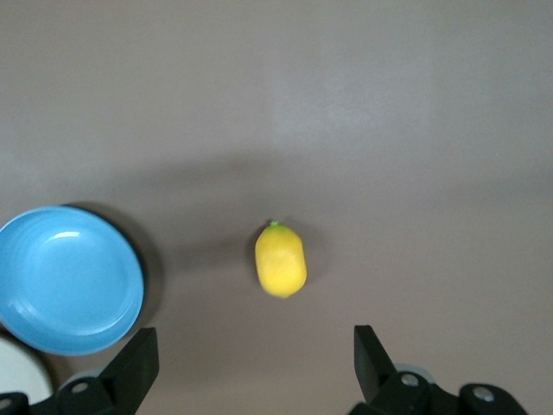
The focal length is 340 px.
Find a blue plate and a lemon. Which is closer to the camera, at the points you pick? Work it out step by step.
Blue plate: at (69, 278), depth ~ 43.6 cm
Lemon: at (280, 261), depth ~ 37.9 cm
Depths: 37.9 < 43.6
Answer: lemon
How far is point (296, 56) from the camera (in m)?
0.391
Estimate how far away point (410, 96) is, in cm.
39.9
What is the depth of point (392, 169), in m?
0.417
